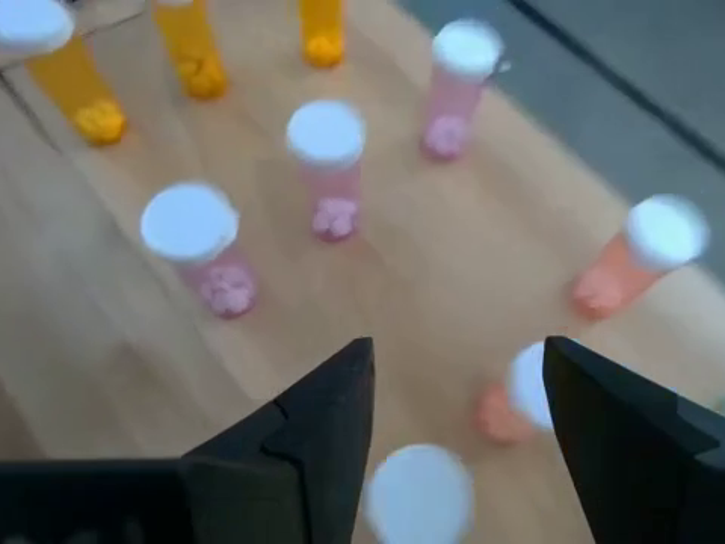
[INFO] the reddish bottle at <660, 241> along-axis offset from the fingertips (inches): 2.5
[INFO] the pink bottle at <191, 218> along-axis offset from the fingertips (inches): 1.9
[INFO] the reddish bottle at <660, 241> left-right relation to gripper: right
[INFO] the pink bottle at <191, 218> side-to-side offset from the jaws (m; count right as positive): -0.081
